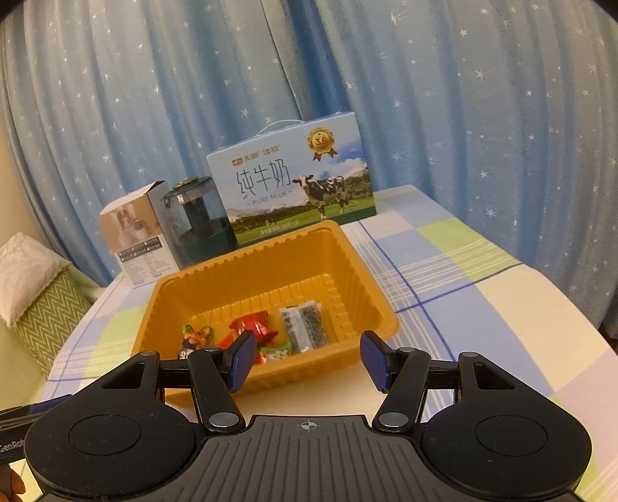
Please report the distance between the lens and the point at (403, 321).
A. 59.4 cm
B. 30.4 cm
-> B
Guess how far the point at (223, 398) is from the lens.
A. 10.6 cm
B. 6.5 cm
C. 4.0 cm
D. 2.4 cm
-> B
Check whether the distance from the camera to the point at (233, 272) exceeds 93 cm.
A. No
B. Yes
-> A
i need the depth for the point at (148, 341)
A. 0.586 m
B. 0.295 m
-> B
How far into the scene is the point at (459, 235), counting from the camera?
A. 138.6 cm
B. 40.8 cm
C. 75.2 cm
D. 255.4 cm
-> B
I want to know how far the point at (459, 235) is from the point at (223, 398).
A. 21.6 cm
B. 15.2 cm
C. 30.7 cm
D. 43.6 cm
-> D
